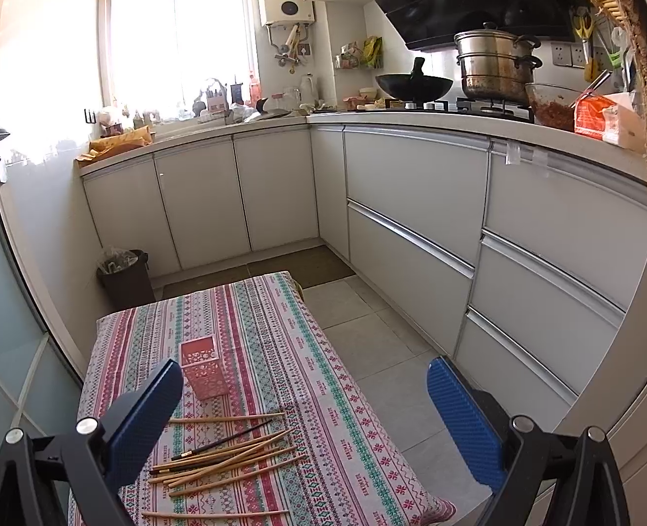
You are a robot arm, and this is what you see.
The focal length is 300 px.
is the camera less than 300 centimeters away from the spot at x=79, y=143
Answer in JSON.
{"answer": true}
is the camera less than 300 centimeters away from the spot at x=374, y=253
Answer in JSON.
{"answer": true}
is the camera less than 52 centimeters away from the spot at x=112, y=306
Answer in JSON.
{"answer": false}
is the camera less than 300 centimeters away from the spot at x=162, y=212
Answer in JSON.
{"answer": true}
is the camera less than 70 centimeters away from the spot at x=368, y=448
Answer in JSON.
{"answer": true}
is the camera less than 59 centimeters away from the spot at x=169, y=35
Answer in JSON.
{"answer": false}
